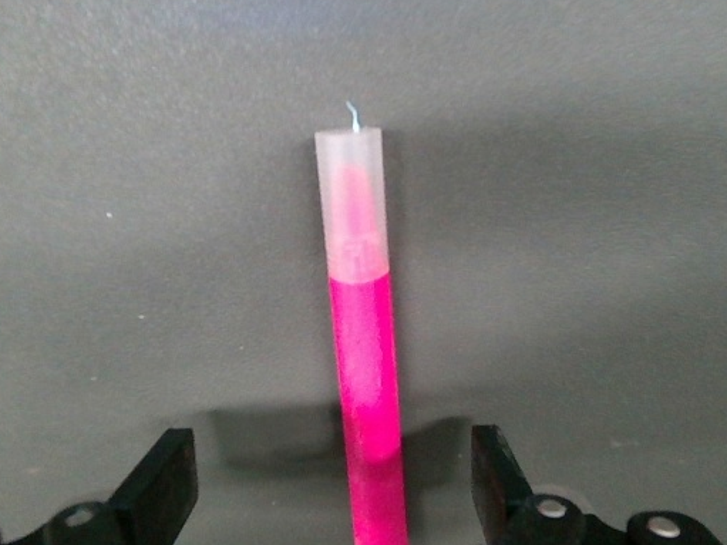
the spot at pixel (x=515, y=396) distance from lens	15.9 centimetres.
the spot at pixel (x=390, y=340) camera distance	14.5 centimetres.
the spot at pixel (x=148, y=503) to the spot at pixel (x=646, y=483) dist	14.2 centimetres.
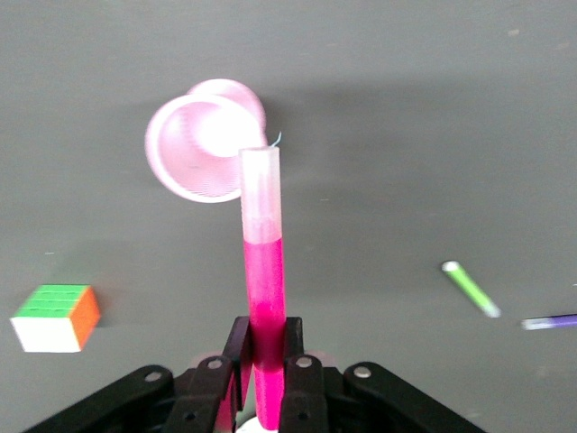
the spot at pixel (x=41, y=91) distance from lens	33.9 centimetres.
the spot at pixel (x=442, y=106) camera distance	36.5 centimetres.
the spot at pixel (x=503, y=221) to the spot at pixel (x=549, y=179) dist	6.9 centimetres.
